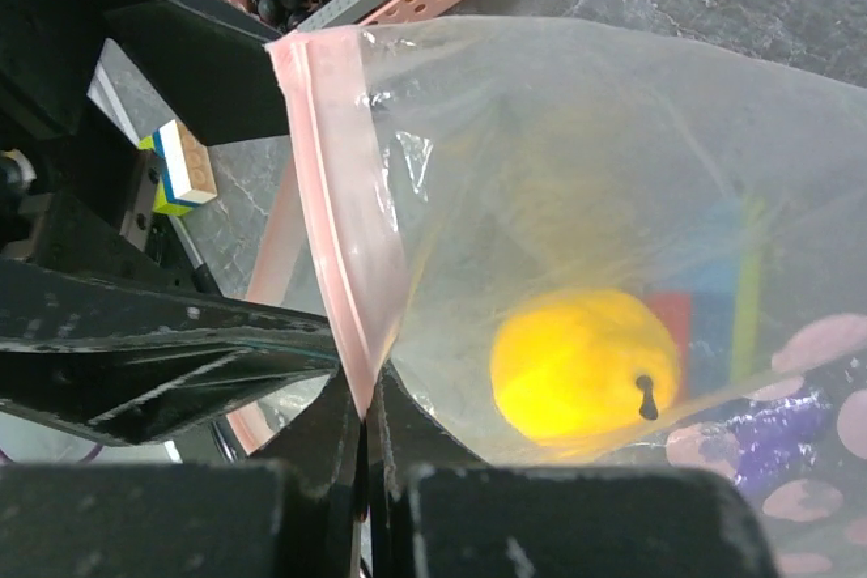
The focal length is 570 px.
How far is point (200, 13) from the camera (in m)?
0.166
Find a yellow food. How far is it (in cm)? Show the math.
Position in the image: (579, 323)
Endpoints: (491, 380), (673, 343)
Span in the image = sqrt((673 - 491)^2 + (380 - 343)^2) = 186 px
Physical span ≈ 9.1 cm
Depth = focal length * physical span / span in the image = 570 * 9.1 / 186 = 27.9 cm
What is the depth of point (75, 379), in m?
0.140
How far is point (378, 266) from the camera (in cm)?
12.1
